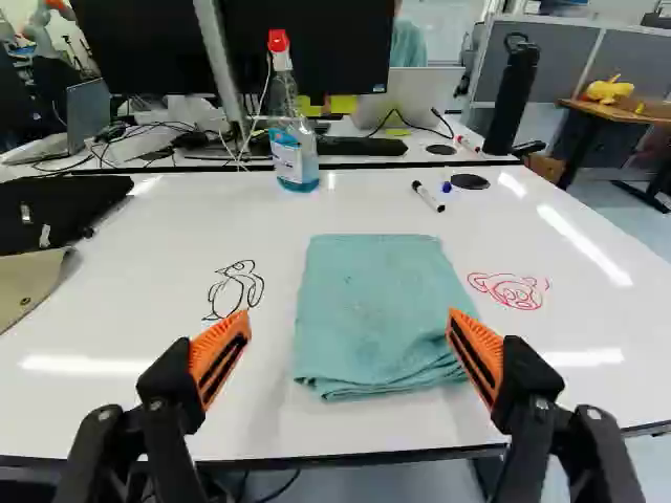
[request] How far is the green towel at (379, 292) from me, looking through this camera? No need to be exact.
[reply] 30 cm
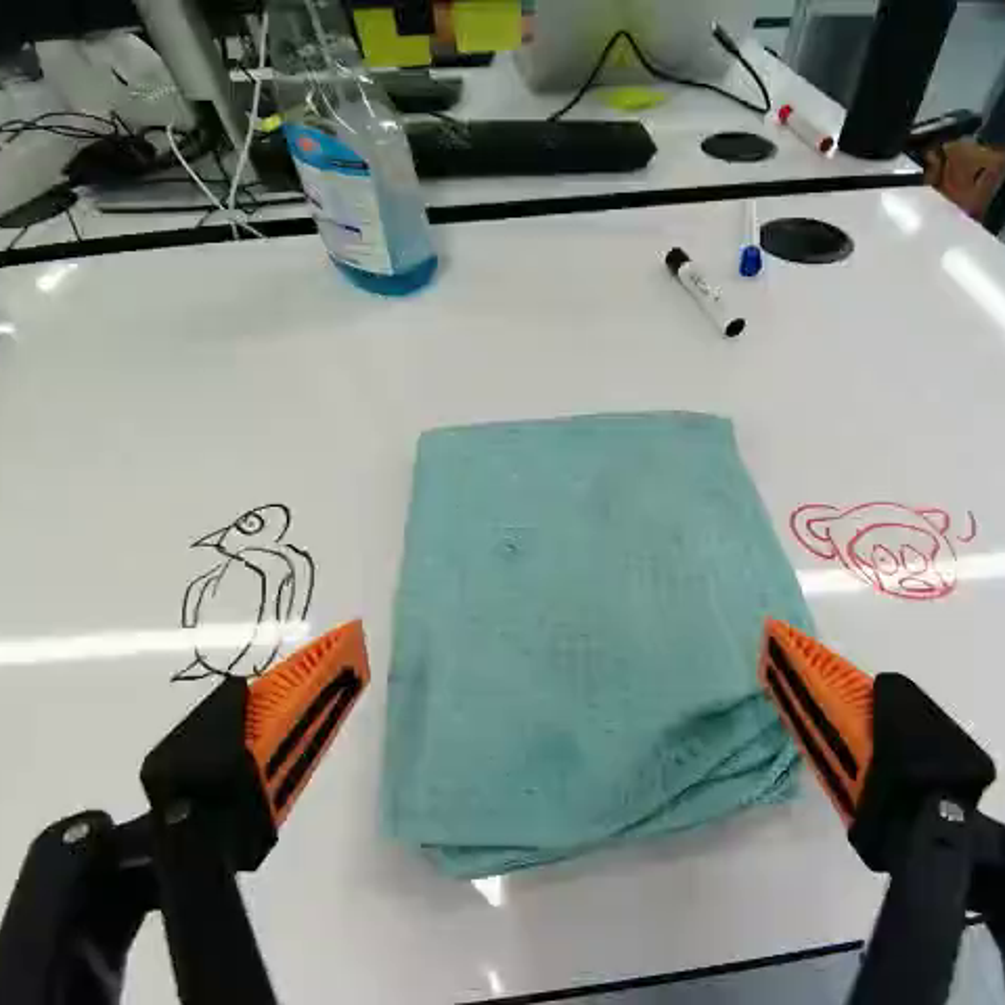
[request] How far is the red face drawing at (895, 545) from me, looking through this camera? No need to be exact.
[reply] 28 cm
